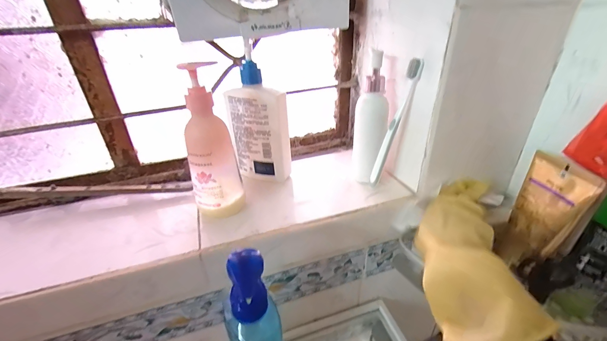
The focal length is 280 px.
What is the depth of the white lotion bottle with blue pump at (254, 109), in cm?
41.8
